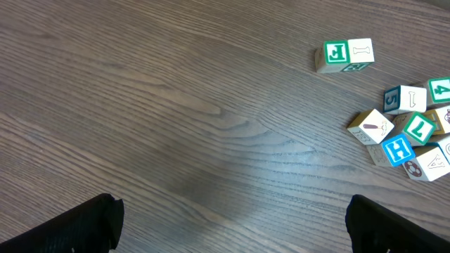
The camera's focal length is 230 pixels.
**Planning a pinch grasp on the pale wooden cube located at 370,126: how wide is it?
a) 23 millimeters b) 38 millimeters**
b

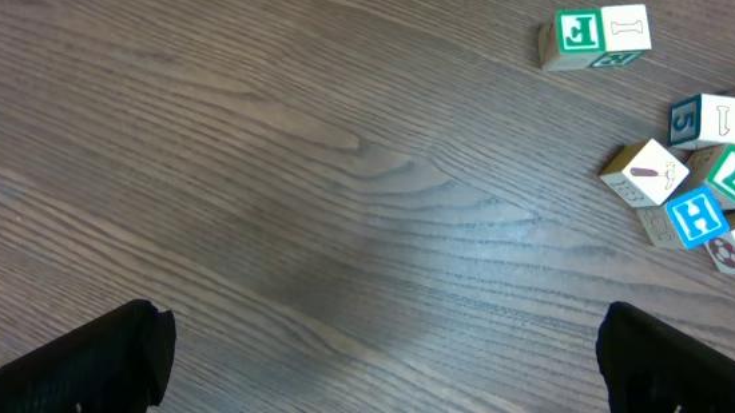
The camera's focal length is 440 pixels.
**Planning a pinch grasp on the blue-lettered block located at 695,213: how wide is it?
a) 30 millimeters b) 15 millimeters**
a

